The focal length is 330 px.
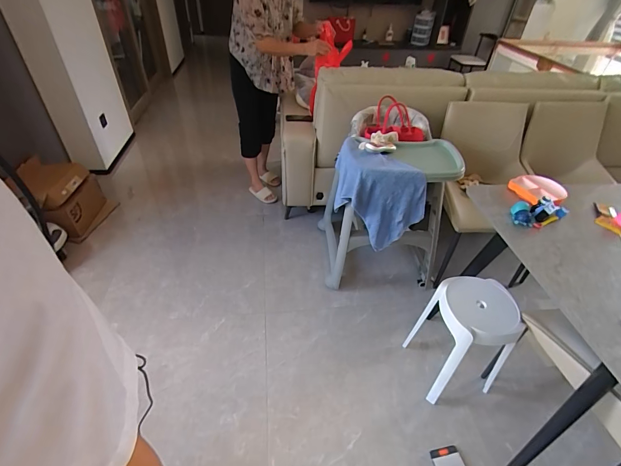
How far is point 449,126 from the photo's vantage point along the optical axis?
1.760m

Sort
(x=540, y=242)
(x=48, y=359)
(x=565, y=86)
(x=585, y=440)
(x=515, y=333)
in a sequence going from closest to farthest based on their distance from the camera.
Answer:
(x=48, y=359) → (x=540, y=242) → (x=515, y=333) → (x=585, y=440) → (x=565, y=86)

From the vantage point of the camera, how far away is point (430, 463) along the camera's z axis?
1185mm

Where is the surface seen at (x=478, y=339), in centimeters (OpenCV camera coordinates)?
(56.4, 35.7, 111.2)

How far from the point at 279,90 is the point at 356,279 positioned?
1273mm

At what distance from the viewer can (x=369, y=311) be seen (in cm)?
169.0

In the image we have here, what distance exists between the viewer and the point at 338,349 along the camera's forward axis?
155.4 cm

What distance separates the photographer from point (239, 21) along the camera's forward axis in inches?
66.90

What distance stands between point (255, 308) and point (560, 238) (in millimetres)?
1287

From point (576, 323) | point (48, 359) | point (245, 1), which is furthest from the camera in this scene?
point (245, 1)

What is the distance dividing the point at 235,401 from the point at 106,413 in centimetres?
120.6

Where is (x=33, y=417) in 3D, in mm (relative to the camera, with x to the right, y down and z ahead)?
(-167, 111, 199)

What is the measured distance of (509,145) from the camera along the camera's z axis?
5.802 feet

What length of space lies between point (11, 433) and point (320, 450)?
126.1 cm

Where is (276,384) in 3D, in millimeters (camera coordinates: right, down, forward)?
(-143, 633, 1382)

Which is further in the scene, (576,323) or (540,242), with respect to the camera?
(540,242)

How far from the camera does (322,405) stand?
53.23 inches

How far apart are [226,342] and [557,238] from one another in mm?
1340

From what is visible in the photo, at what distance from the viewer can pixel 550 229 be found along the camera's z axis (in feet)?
3.477

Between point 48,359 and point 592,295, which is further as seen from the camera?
point 592,295

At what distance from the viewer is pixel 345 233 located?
1.611 meters

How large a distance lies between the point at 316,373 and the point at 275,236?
956 mm

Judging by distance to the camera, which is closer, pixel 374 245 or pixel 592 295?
pixel 592 295
